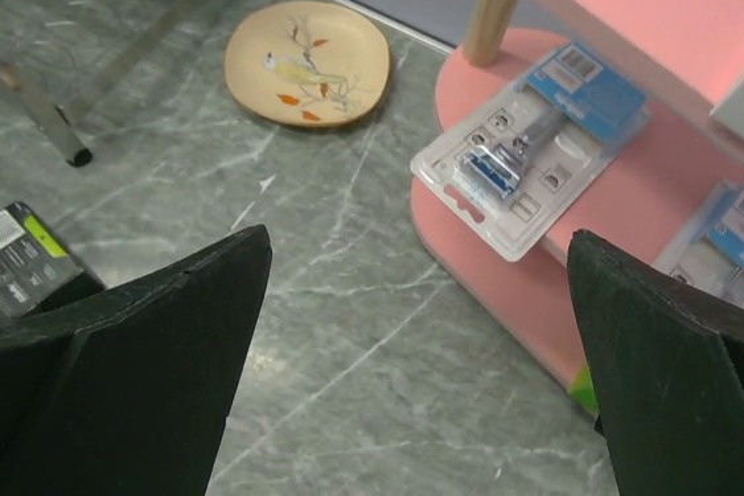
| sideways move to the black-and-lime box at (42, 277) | Left 13 inches. |
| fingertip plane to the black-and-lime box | 5 inches. |
